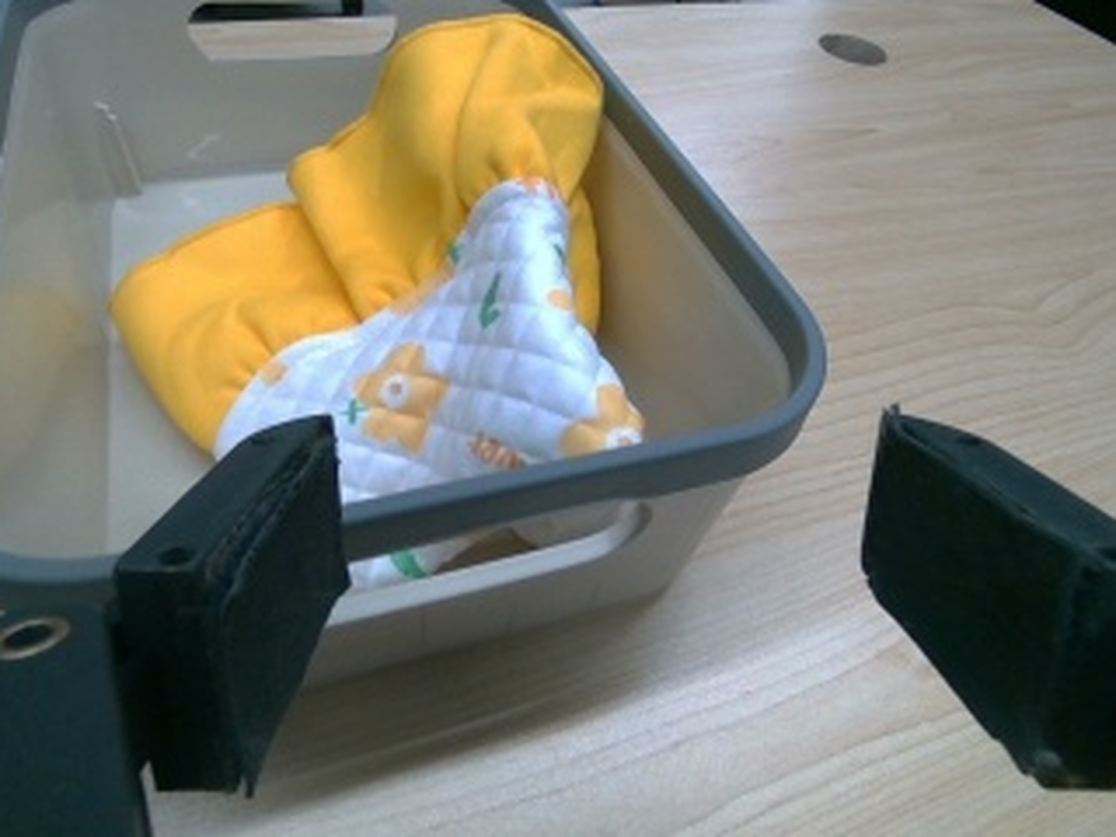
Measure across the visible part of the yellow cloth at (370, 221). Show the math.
Real size ~ 16.5 cm
Edge pixels: (112, 302), (592, 152)
Size in pixels = sqrt((592 - 112)**2 + (302 - 152)**2) = 503 px
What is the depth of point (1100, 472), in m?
0.287
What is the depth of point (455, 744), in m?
0.198
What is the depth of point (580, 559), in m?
0.178
